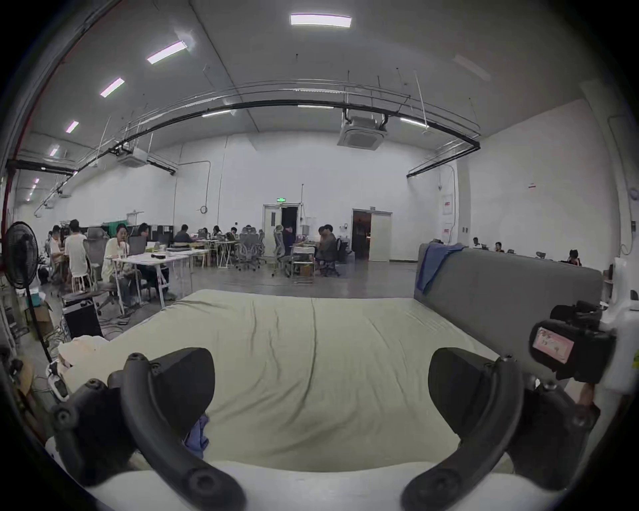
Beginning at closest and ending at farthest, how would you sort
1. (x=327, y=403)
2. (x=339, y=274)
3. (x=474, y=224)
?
(x=327, y=403)
(x=339, y=274)
(x=474, y=224)

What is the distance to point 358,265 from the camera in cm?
645.1

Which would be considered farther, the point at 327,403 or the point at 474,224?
the point at 474,224

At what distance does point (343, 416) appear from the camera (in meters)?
0.445

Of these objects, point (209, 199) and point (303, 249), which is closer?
point (303, 249)

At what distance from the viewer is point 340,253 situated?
15.938 ft

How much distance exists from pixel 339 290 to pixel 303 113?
6.079 meters

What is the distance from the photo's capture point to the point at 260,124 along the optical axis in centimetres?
613.7

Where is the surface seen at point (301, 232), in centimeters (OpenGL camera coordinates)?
(-71.4, 92.3, -733.2)

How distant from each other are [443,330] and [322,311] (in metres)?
0.824

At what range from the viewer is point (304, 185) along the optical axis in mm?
7158

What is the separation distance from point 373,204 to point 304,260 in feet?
15.161

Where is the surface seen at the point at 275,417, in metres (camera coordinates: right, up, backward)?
(-0.133, -0.487, -0.425)

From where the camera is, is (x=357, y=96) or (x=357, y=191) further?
(x=357, y=191)

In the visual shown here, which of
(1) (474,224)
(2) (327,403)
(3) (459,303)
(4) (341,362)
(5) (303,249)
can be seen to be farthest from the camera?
(1) (474,224)

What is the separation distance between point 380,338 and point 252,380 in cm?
67.4

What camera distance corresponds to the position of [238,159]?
686.1 cm

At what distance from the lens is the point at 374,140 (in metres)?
3.828

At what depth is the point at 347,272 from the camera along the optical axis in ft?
17.207

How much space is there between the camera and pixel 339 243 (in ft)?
15.792

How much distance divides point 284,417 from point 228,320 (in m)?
0.751

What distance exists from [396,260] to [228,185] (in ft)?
25.591

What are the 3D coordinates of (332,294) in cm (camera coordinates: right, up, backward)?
(24.1, -70.5, -338.1)
